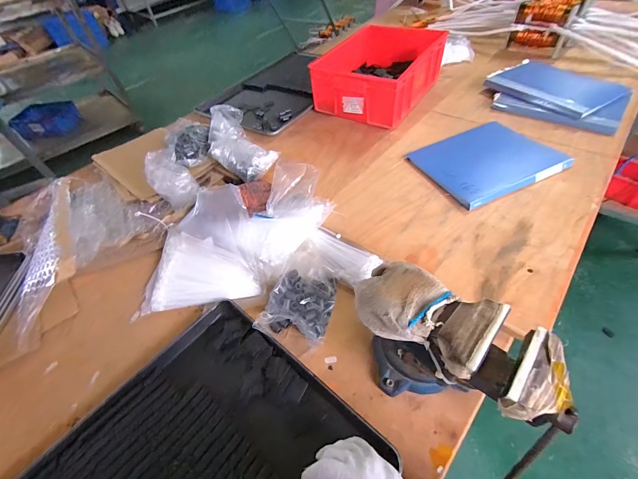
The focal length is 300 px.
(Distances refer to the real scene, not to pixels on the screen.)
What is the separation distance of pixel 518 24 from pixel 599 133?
0.630m

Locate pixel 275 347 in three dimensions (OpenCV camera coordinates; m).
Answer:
(-0.074, 0.184, 0.512)

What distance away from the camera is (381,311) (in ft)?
1.339

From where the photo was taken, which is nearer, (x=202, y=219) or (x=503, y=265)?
(x=503, y=265)

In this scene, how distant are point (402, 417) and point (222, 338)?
32.1 cm

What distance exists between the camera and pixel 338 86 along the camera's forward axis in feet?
2.987

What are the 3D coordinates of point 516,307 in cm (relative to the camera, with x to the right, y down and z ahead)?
(34.0, 11.8, 51.9)

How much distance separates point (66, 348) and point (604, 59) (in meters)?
1.725

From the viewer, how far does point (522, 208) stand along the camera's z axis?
661mm

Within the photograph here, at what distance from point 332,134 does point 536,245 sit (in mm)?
599

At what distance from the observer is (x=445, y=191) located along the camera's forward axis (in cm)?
71.8

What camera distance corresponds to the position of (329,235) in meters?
0.658

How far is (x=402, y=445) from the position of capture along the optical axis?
41.8cm

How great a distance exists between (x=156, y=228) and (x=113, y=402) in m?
0.368

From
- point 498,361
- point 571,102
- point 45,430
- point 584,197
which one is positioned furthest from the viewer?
point 571,102

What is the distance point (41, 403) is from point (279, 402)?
1.343ft

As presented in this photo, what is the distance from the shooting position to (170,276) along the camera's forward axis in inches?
24.45

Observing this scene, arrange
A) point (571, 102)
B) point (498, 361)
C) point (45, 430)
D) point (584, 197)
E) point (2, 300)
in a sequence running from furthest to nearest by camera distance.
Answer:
point (571, 102), point (584, 197), point (2, 300), point (45, 430), point (498, 361)

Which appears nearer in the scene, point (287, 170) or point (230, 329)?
point (230, 329)

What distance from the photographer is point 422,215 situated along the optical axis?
0.666 metres

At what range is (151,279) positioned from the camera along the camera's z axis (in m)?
0.637

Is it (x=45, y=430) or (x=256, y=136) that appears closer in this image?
(x=45, y=430)

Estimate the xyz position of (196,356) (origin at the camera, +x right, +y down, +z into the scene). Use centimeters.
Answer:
(-21.3, 20.2, 52.2)
